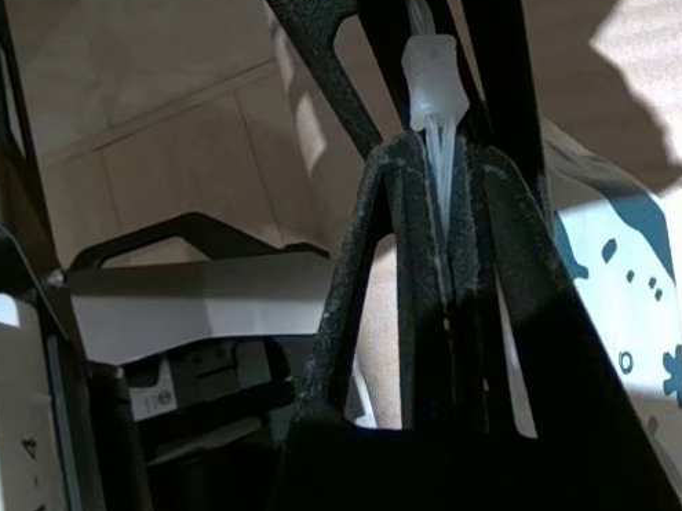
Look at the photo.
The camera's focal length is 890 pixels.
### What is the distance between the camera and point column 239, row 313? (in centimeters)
That's 86.9 centimeters.

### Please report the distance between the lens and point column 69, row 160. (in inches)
Depth: 50.6 inches.

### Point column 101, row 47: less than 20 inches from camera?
no

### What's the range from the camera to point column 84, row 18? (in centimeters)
About 135.7 centimeters.

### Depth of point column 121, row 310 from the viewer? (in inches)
Approximately 35.1 inches.

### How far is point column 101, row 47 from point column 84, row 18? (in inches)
Somewhere around 2.8 inches.

